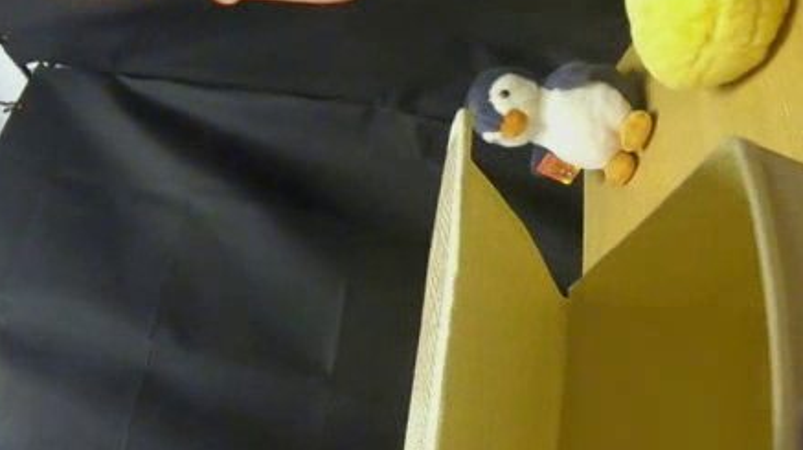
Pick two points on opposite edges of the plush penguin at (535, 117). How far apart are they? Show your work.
Real size ≈ 20.8 cm
Edges: (472, 112), (651, 127)
Size in pixels = √((651 − 472)² + (127 − 112)²) = 180 px
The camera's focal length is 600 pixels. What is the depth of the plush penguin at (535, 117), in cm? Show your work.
Depth = focal length × real size / size in pixels = 600 × 20.8 / 180 = 69.3 cm
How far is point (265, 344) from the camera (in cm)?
107.6
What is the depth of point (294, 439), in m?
1.015
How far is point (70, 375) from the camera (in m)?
1.016
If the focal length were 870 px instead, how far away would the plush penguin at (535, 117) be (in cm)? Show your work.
Depth = focal length × real size / size in pixels = 870 × 20.8 / 180 = 100.5 cm
